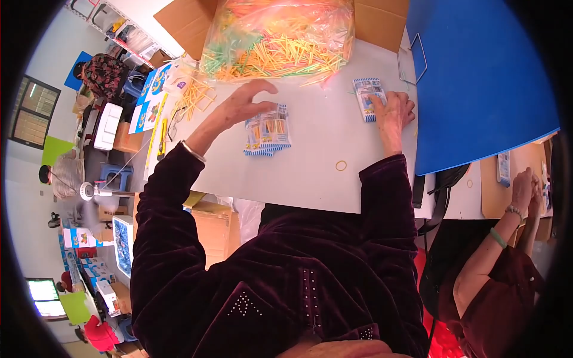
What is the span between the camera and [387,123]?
0.29 metres

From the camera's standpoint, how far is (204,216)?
0.57 meters

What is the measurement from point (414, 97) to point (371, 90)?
12.1 cm

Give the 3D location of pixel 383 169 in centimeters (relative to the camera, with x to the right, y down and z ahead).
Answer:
(17.0, -1.6, 28.9)

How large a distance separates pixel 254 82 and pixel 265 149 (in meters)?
0.14

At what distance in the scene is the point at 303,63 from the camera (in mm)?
399

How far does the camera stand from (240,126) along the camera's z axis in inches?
16.24

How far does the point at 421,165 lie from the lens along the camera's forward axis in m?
0.29

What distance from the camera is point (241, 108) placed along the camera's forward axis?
0.884 ft

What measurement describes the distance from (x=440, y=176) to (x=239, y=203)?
105.9cm

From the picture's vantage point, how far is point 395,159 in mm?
276

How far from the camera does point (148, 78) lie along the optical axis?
0.92 meters

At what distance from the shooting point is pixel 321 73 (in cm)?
38.8

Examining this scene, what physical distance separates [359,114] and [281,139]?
0.587 ft

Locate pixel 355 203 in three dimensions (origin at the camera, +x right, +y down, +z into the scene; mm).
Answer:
(136, 49, 338)

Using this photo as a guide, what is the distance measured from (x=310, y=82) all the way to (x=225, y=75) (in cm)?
22.5

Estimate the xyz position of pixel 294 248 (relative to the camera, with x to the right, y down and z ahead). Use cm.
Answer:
(1.3, 11.5, 28.4)
